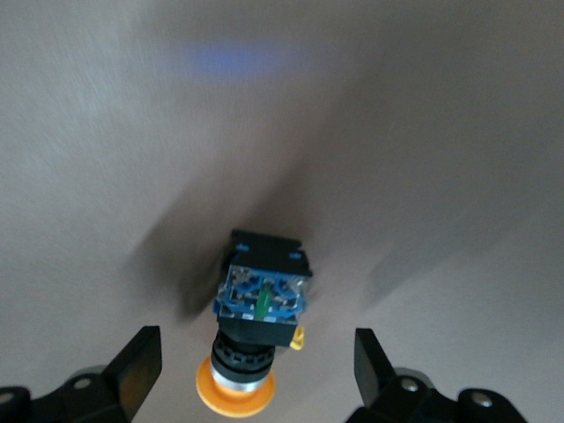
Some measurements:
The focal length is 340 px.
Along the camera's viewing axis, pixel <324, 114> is 5.6 in out.
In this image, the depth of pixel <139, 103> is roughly 5.2 in.
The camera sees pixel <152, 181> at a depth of 5.7 in.
